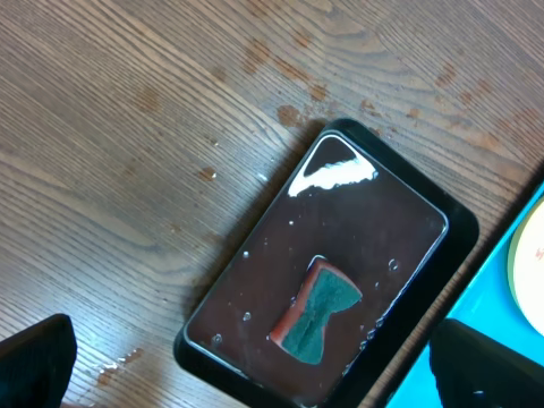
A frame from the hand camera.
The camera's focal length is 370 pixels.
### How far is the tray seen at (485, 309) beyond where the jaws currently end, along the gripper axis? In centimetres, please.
24.0 centimetres

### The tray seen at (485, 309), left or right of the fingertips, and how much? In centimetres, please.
right 25.5 centimetres

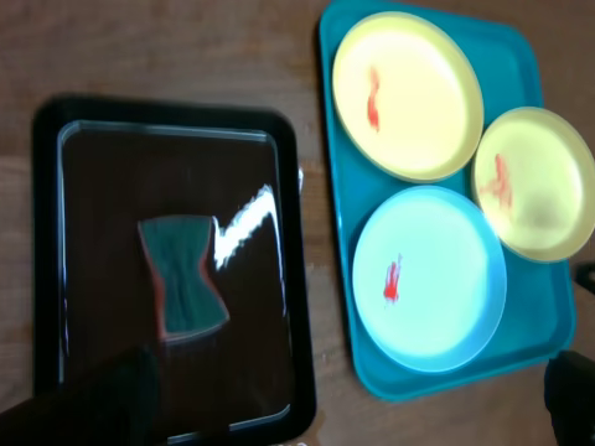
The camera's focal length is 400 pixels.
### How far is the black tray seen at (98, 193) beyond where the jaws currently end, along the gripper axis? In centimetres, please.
22.1 centimetres

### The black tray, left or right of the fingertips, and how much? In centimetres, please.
left 19.9 centimetres

